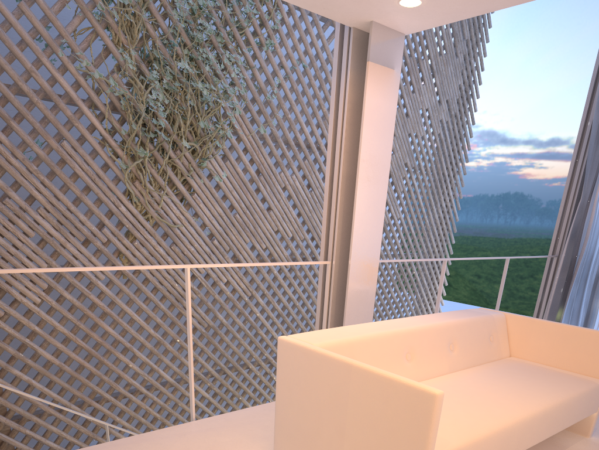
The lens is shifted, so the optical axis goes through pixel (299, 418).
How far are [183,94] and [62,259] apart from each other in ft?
5.71

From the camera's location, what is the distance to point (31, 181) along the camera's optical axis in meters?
2.25

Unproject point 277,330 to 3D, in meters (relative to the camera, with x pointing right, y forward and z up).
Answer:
(-0.17, 3.81, 0.70)

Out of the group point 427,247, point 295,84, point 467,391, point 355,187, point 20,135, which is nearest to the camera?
point 467,391

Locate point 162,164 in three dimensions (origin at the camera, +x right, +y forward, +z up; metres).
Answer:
(-0.76, 2.67, 1.41)

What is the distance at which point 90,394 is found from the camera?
112 inches

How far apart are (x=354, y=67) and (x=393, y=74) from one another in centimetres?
12

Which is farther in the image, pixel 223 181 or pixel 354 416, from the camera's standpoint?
pixel 223 181

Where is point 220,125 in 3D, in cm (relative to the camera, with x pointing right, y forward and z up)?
(-44, 266, 162)

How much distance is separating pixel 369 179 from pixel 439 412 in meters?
1.03

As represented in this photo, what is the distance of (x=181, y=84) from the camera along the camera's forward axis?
2544 mm

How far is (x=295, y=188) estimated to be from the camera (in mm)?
3411

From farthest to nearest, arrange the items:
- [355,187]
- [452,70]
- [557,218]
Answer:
1. [452,70]
2. [557,218]
3. [355,187]

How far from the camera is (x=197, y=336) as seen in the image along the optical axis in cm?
477

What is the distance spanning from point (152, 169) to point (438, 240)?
331 cm

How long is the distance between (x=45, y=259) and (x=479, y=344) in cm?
209

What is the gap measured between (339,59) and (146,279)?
1736 mm

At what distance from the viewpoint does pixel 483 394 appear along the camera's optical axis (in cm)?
131

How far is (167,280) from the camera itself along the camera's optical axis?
9.57ft

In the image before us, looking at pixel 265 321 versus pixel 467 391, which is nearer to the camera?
pixel 467 391

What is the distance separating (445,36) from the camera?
161 inches

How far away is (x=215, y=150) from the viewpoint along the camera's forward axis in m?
2.88

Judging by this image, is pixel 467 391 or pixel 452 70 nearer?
pixel 467 391
